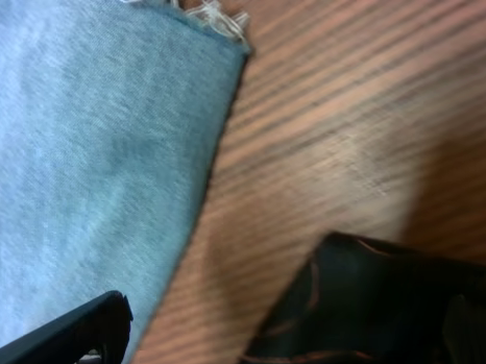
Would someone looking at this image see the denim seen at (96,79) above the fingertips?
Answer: Yes.
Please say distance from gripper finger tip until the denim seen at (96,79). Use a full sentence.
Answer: The denim seen at (96,79) sits 12 centimetres from the gripper's fingertips.
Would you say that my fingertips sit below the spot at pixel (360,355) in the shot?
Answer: No.
